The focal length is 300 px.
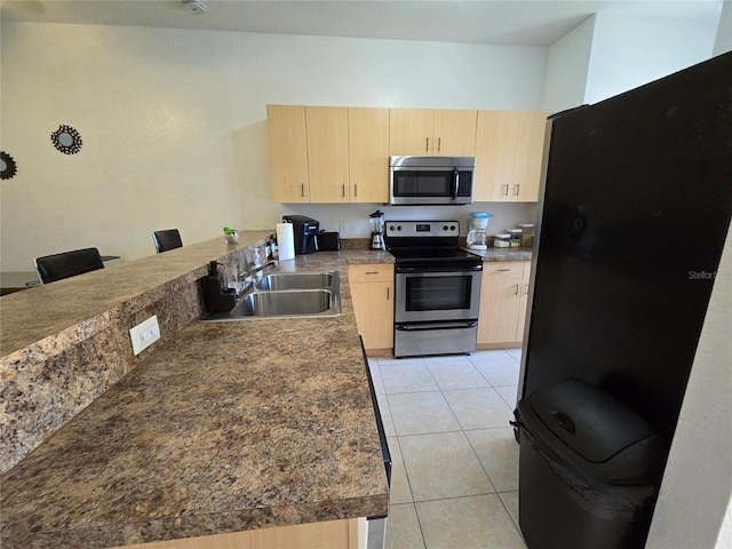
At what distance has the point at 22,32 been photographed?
2510 mm

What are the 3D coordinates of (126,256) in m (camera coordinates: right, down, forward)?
(-2.41, -0.18, 3.00)

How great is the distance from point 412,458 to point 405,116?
2611 mm

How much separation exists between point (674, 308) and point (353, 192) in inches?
89.8

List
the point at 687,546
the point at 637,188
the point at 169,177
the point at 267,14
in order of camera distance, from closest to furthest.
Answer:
the point at 687,546 < the point at 637,188 < the point at 267,14 < the point at 169,177

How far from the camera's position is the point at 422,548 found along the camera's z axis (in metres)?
1.26

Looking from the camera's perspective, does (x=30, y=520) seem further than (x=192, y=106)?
No

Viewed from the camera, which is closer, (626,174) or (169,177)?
(626,174)

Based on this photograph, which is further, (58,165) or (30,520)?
(58,165)

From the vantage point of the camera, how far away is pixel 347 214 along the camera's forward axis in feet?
10.1

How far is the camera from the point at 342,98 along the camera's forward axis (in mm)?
2852

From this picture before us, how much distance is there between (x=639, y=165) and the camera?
3.17ft

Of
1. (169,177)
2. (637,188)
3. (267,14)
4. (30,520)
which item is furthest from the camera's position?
(169,177)

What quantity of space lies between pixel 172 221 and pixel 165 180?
1.29 ft

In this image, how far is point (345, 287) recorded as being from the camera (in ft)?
5.51

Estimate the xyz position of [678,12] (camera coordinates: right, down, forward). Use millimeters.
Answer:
(2415, -2027, 2299)

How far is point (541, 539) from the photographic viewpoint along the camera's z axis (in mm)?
1141

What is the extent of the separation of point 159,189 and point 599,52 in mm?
4075

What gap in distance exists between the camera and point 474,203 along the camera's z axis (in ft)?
9.95

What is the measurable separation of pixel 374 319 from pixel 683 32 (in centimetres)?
349

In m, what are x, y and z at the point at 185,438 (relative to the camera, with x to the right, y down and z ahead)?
(-0.37, 0.34, 0.62)

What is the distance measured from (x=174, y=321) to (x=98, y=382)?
0.36 meters

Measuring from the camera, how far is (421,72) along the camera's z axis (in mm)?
2859
